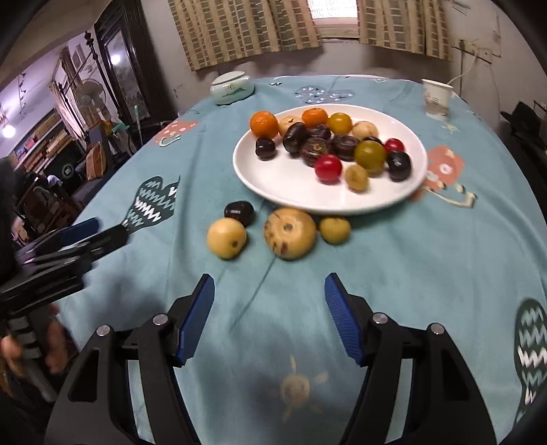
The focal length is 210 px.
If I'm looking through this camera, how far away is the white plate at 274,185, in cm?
That's 25.1 centimetres.
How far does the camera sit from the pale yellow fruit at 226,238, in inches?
Roughly 7.5 inches from the viewpoint.
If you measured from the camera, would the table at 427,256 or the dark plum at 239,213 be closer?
That's the table.
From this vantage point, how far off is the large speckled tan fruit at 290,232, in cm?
It's roughly 17.6 centimetres from the lens.
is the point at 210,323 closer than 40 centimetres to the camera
Yes.
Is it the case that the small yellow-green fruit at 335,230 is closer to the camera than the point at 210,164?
Yes.
